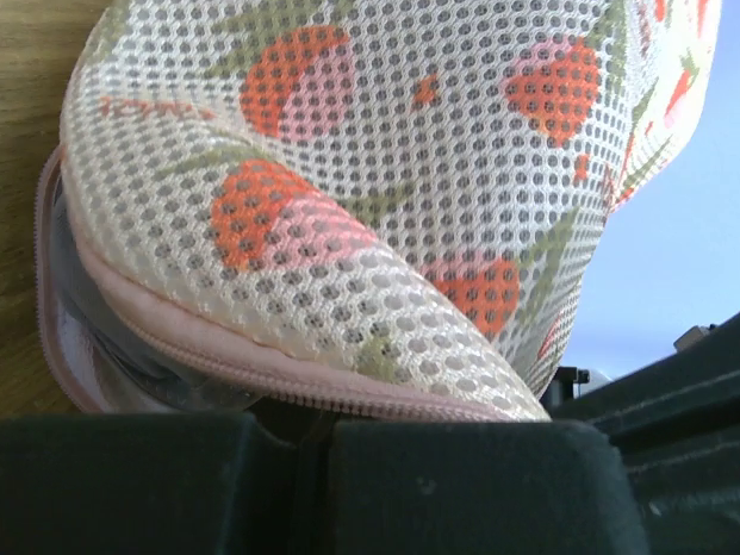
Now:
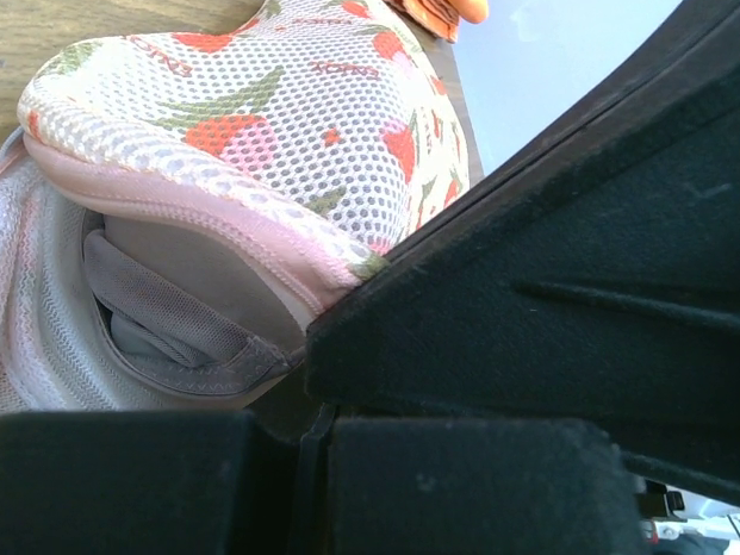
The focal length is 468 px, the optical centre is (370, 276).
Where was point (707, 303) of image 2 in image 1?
moved
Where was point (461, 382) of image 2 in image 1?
moved
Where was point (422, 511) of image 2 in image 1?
on the gripper
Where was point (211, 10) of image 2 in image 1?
out of view
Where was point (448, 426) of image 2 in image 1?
on the gripper
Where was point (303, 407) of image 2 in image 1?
on the gripper
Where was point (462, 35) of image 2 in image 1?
out of view
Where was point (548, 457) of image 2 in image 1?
on the gripper
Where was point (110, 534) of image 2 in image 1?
on the gripper
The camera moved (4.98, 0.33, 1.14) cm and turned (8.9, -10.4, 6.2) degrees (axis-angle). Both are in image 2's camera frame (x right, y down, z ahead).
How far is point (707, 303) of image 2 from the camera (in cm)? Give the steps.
In image 1: it moved, so can't triangulate
Depth by eye ≈ 5.8 cm
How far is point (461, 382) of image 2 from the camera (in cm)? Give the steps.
In image 1: it moved, so can't triangulate
Depth by eye ≈ 7.0 cm
